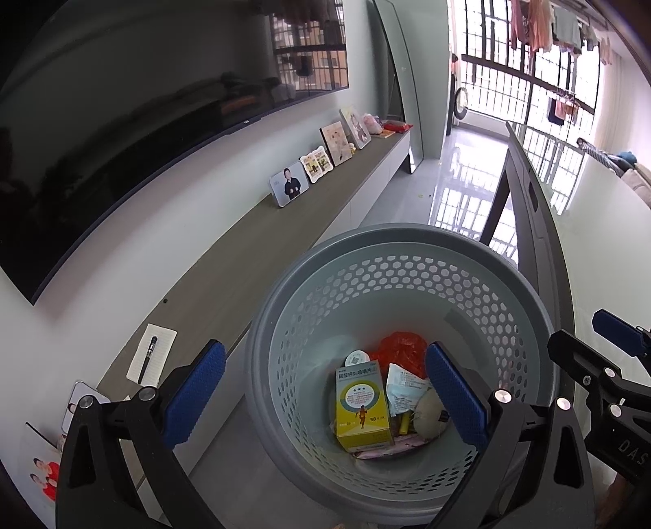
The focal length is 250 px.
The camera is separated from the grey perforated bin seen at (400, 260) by 27.2 cm.
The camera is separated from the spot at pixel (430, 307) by 30.2 cm.
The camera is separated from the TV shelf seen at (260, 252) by 72.7 cm.
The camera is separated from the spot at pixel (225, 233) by 80.4 cm.
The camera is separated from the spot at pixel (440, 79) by 143.3 cm.
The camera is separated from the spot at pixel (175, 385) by 6.7 cm.
